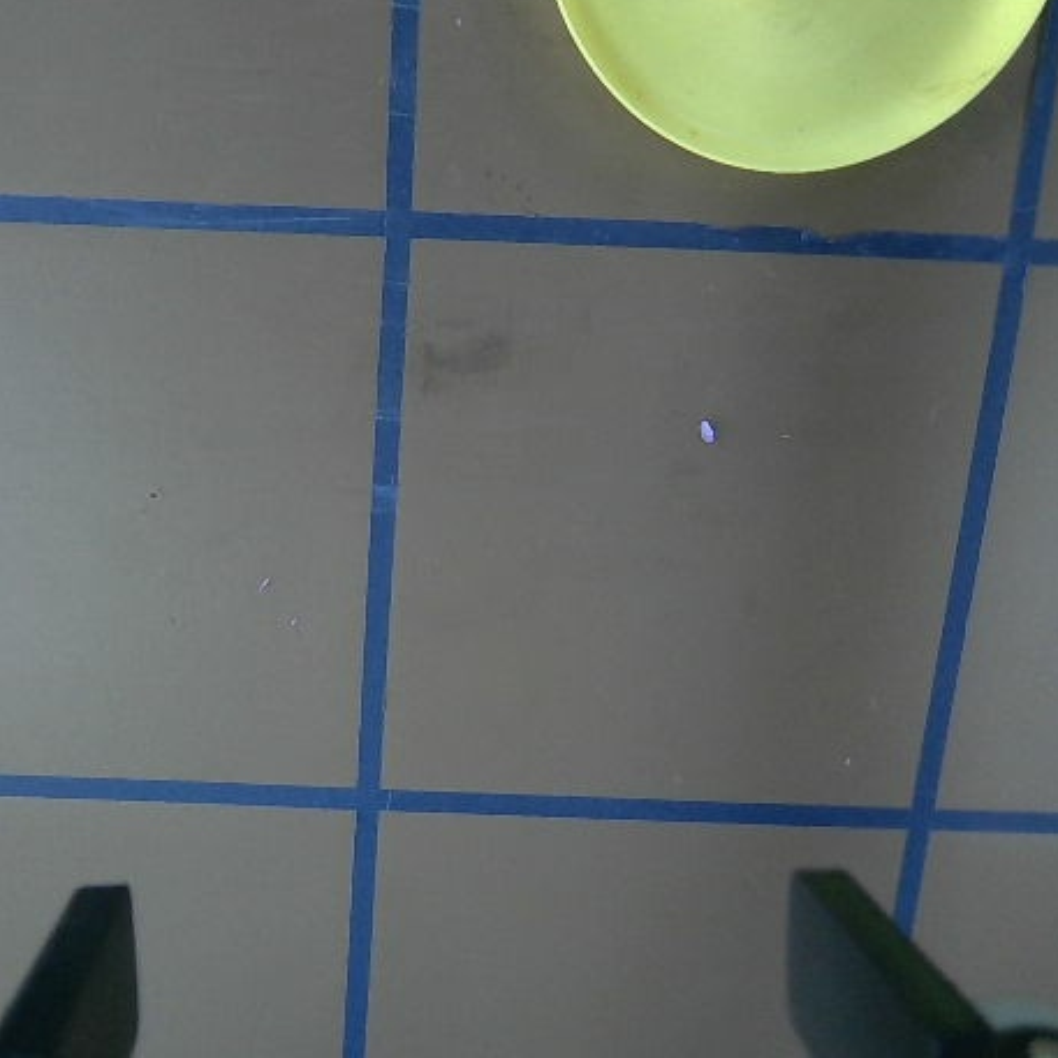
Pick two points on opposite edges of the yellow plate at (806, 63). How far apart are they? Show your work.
True span ≈ 14.8 cm
Edge pixels: (586, 61), (1008, 61)
Span in the image = 1008 − 586 = 422 px
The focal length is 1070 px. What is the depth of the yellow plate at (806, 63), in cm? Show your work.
Depth = focal length × true span ÷ span in the image = 1070 × 14.8 ÷ 422 = 37.5 cm
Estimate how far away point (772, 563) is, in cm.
43.6
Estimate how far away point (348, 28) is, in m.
0.390
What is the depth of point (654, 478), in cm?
42.8
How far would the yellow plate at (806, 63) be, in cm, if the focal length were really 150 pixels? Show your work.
Depth = focal length × true span ÷ span in the image = 150 × 14.8 ÷ 422 = 5.3 cm
